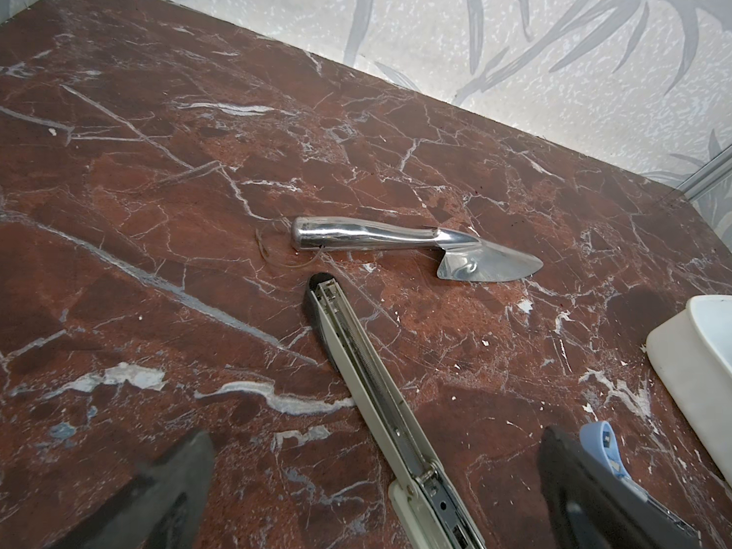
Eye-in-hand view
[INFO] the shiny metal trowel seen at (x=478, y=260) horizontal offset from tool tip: 11.1 centimeters to the right
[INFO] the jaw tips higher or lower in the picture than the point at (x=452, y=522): higher
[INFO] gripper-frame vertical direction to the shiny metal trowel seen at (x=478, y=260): down
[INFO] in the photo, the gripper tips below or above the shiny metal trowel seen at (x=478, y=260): below
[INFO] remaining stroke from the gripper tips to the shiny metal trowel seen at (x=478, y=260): 23.9 centimeters
